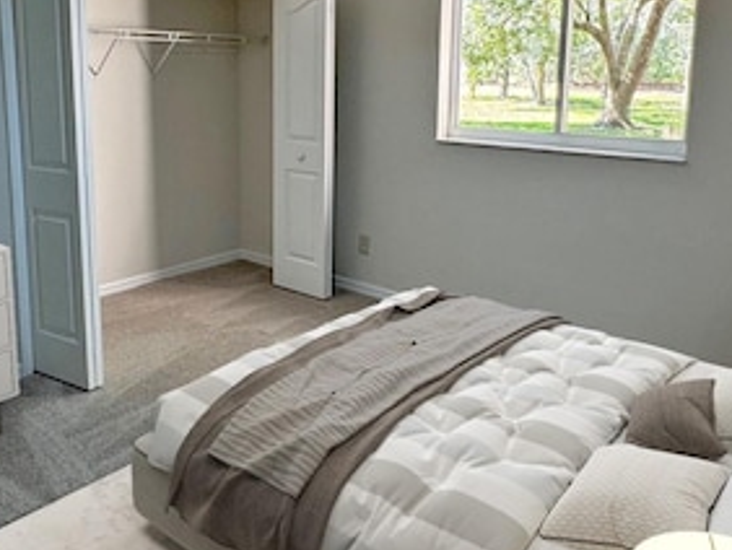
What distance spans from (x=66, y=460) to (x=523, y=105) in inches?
111

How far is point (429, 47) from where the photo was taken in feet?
12.8

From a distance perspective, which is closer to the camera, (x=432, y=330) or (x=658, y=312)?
(x=432, y=330)

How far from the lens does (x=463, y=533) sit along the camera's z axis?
5.29 feet

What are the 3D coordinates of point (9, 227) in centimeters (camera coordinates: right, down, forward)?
(-165, -24, 315)

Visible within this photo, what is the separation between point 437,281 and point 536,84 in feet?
4.18

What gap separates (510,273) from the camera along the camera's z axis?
3.94 metres

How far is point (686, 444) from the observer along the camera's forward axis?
1.89 meters

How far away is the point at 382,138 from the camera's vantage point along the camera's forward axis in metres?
4.23

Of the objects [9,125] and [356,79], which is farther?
[356,79]

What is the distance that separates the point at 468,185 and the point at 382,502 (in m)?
2.51

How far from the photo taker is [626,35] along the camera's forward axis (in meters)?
3.42

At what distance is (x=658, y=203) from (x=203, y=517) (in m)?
2.51

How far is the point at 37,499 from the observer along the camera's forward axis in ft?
8.10

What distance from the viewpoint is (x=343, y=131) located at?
172 inches

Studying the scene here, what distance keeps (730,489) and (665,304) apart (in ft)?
6.32

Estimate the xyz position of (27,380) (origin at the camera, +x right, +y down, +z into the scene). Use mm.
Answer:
(-1585, 463, 3305)

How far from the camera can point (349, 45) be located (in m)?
4.21

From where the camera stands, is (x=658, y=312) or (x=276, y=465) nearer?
(x=276, y=465)

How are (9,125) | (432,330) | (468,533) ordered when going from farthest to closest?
(9,125) → (432,330) → (468,533)

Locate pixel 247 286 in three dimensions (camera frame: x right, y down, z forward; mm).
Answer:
(-795, 42, 4685)

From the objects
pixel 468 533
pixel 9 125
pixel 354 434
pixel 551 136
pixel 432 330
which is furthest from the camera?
pixel 551 136

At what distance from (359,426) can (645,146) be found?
2.32 m
